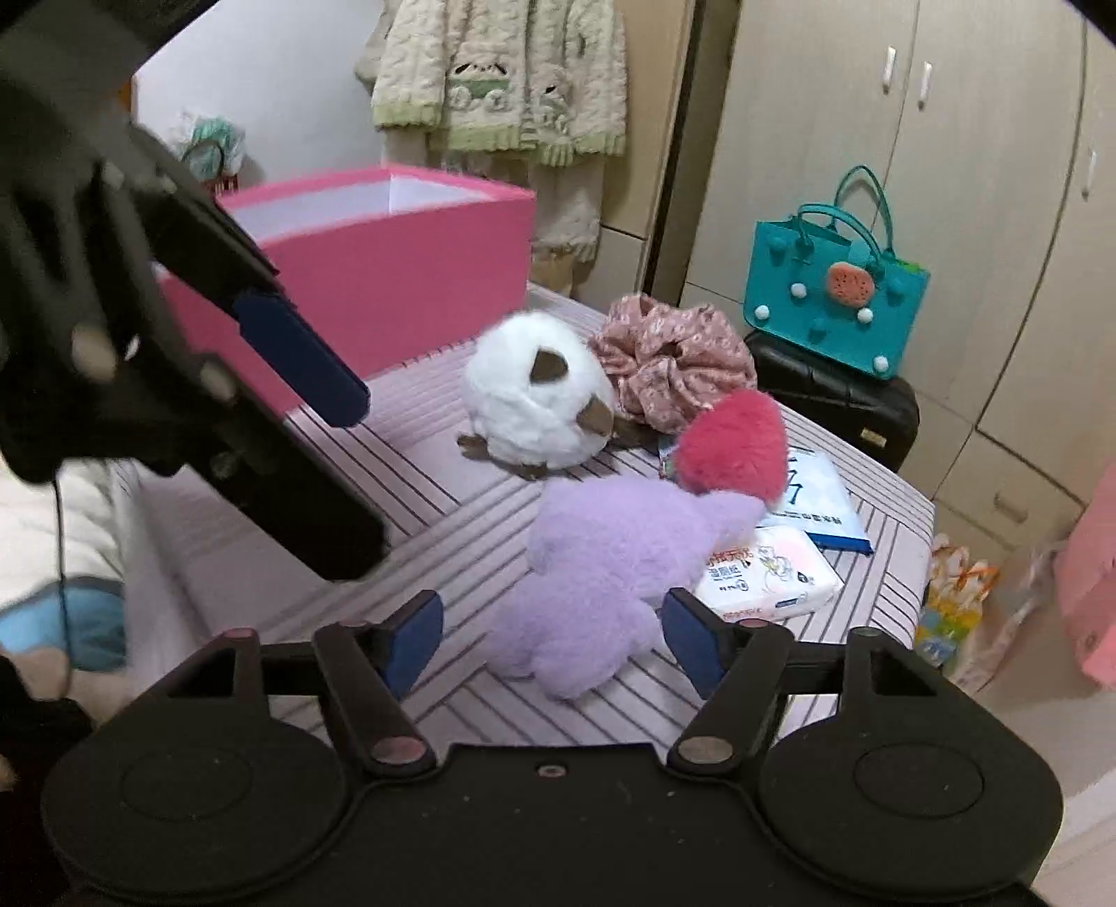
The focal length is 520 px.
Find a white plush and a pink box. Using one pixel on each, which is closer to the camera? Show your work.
White plush: at (524, 420), depth: about 23.9 cm
Pink box: at (397, 262), depth: about 28.8 cm
Comparison: 23.9 < 28.8
Closer to the camera: white plush
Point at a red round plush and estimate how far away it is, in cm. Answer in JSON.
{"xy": [734, 448], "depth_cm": 23.3}
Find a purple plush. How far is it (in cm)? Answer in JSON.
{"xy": [610, 543], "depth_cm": 18.6}
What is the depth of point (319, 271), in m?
0.248
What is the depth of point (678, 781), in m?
0.056
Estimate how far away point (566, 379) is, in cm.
23.1
